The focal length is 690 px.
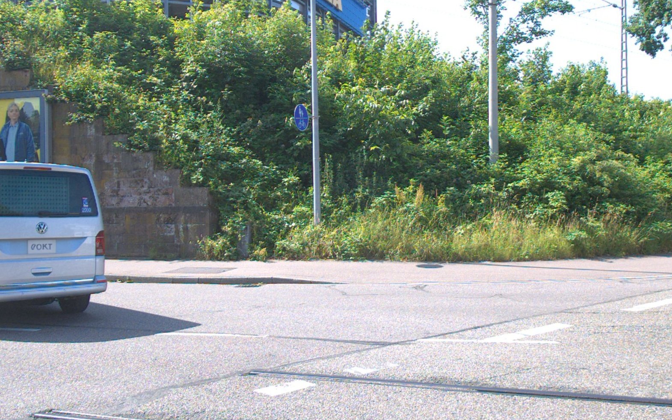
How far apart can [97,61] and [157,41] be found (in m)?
1.99

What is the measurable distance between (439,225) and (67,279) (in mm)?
10446

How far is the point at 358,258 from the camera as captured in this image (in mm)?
16150

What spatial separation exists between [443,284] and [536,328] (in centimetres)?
471

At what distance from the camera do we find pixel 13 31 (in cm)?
2031

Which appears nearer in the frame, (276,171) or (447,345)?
(447,345)

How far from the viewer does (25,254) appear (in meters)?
8.00

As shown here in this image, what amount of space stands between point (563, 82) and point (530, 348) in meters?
26.9

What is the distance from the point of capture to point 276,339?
7621 mm

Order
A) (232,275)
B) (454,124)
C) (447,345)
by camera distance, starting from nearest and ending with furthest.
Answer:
(447,345) → (232,275) → (454,124)

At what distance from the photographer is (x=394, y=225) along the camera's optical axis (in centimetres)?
1679

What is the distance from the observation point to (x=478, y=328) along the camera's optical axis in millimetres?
8201

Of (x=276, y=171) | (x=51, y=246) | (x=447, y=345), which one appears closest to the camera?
(x=447, y=345)

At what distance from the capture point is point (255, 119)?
19.8 m

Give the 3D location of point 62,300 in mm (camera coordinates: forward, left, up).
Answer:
(8329, 3223, -1016)

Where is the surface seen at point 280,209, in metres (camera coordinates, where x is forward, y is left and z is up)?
(17.79, 1.43, 0.02)

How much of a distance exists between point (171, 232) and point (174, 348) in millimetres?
10174

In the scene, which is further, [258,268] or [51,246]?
[258,268]

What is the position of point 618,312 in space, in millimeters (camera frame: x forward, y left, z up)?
(9047, -3730, -1299)

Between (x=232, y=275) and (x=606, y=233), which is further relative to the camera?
(x=606, y=233)

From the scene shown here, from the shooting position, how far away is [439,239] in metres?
16.7

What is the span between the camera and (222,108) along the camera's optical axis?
65.2ft

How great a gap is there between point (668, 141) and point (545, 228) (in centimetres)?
1218
